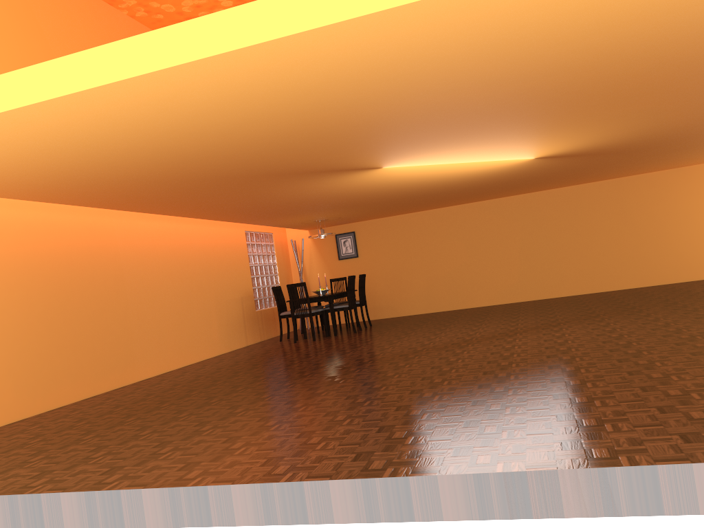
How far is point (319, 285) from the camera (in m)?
8.752
